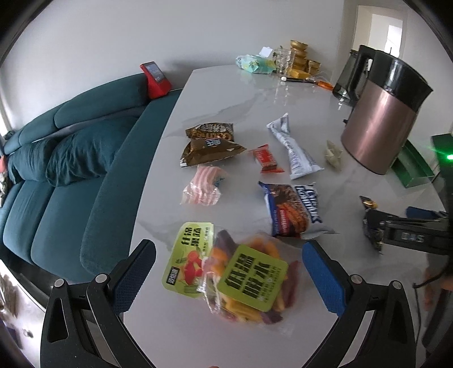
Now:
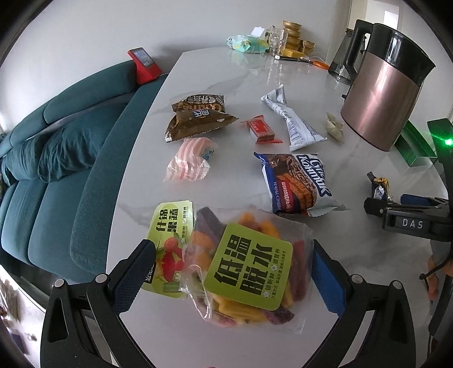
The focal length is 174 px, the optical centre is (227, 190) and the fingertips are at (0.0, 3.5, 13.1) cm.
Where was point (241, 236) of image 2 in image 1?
[248, 255]
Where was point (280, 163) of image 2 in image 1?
[280, 193]
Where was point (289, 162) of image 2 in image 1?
[288, 193]
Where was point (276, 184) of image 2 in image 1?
[275, 212]
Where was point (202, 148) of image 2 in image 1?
[214, 176]
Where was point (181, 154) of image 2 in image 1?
[196, 181]
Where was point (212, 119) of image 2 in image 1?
[222, 148]
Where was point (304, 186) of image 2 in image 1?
[299, 214]
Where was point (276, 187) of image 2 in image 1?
[275, 214]
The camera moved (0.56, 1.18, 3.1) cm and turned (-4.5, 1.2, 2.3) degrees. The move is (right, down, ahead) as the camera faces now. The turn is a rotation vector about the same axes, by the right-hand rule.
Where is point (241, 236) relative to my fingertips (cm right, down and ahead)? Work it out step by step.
In image 1: (248, 255)
Lens distortion: small
Corrected for the turn = (248, 255) rotated by (4.5, -1.2, -2.3) degrees = (246, 239)
Shift in x = 246 - 241 = 5 px, too small to triangulate
Depth ≈ 8.8 cm
Right of the camera = (x - centre x) × depth / focal length = (241 - 227) × 8.8 / 174 = 0.7 cm
Down from the camera = (y - centre y) × depth / focal length = (236 - 190) × 8.8 / 174 = 2.3 cm
Offset = (right, down, depth) - fingertips = (0.7, 2.3, 8.8) - (0.0, 3.5, 13.1) = (0.7, -1.2, -4.3) cm
Would closing now pinch that exact spot? no
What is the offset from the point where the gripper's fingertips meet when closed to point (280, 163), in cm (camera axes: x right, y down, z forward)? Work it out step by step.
In image 1: (280, 193)
Lens distortion: too large to triangulate
Depth ≈ 15.3 cm
Right of the camera ≈ 4.9 cm
Down from the camera ≈ -2.5 cm
Offset = (right, down, depth) - fingertips = (4.9, -2.5, 15.3) - (0.0, 3.5, 13.1) = (4.9, -6.0, 2.2) cm
Would closing now pinch that exact spot? no
